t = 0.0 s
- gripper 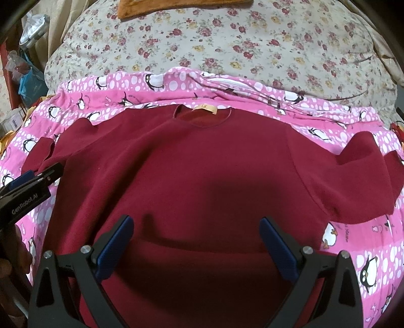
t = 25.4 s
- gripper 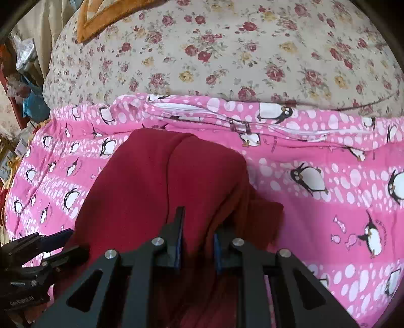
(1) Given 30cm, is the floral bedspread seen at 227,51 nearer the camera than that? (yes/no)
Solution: yes
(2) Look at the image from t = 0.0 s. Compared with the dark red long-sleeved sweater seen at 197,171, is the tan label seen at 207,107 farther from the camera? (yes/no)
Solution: yes
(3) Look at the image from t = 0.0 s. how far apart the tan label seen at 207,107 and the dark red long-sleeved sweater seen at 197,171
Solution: 17.0cm
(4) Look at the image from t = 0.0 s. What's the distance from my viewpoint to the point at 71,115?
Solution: 34.7cm
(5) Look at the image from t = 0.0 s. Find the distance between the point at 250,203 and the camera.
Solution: 14.0cm
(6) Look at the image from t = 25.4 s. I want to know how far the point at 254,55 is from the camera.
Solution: 17.4cm
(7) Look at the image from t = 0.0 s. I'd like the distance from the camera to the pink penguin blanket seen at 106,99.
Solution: 35.5cm
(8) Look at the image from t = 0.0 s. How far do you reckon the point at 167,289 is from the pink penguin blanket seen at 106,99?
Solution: 46.4cm
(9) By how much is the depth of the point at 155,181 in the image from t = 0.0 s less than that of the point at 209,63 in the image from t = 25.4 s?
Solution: 3.9cm
